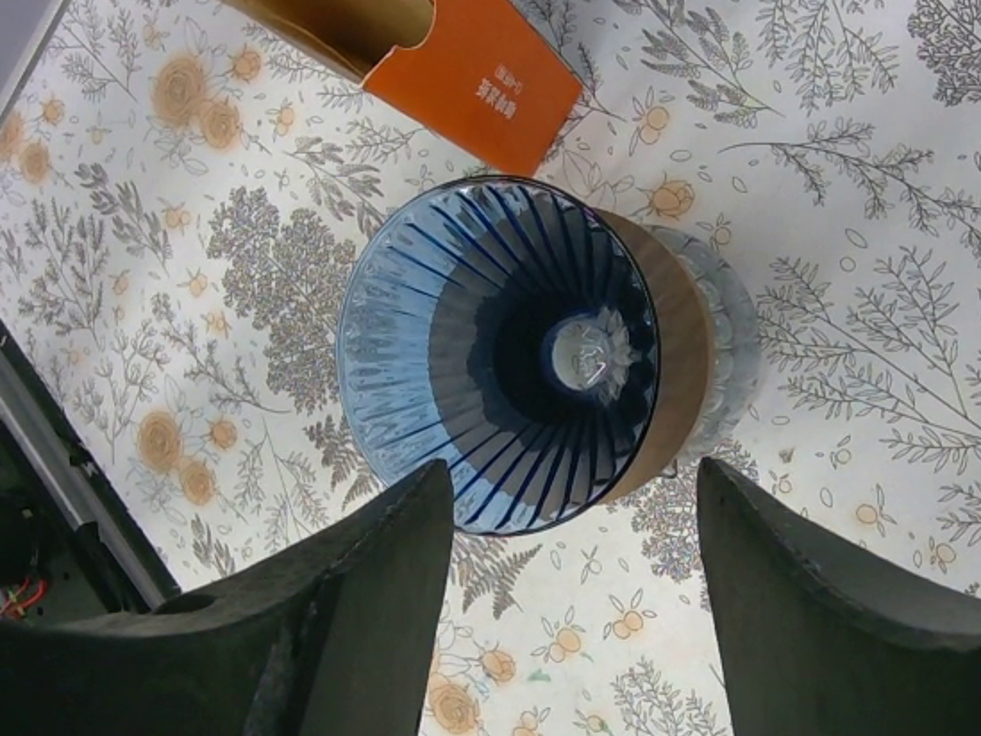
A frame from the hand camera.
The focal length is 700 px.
How much farther forward along the tool axis is the brown paper coffee filter at (x=360, y=8) than the fingertips?
approx. 202 mm
is the brown paper coffee filter at (x=360, y=8) left of the jaws
Write 1 for yes and 0 for no.
1
